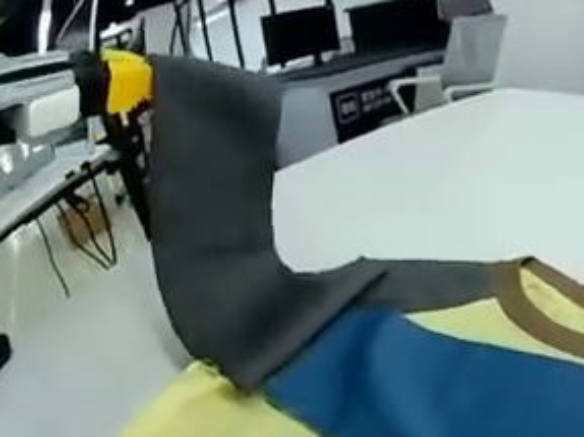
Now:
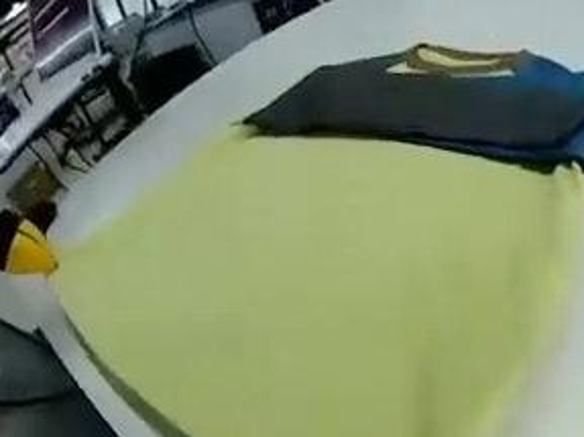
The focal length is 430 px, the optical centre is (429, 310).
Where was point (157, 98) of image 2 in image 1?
hidden
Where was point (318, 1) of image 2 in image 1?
[399, 107]
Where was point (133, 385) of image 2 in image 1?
out of view
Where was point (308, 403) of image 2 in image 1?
out of view
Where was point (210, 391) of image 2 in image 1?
out of view
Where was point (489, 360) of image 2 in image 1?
out of view
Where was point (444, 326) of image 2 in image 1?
out of view
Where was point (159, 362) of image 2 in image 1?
out of view
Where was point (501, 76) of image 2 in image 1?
out of view
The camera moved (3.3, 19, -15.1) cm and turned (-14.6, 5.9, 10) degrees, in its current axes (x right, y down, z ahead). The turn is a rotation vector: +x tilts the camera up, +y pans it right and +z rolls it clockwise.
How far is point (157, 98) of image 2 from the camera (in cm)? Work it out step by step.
Same point in image 1: hidden, so can't triangulate
Depth by eye ≈ 204.0 cm
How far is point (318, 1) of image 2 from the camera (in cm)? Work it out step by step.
Same point in image 1: (399, 107)
Lens distortion: too large to triangulate
Depth by eye ≈ 183.5 cm
